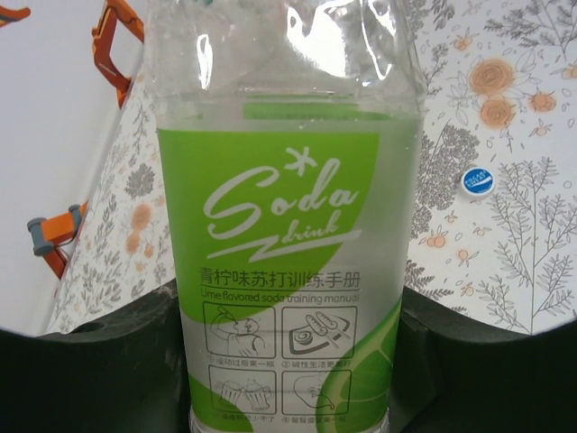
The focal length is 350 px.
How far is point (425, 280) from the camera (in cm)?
34.3
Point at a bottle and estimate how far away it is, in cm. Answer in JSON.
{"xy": [287, 99], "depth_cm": 6.4}
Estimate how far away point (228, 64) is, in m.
0.064
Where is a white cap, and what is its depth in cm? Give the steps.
Location: (478, 180)
Edges: (470, 169), (484, 197)
Span in the image = √((484 - 470)² + (197 - 169)²) = 31 px
Real span ≈ 3.0 cm
Distance from the camera = focal length × real span / span in the image = 350 × 3.0 / 31 = 33.9 cm
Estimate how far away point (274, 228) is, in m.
0.068
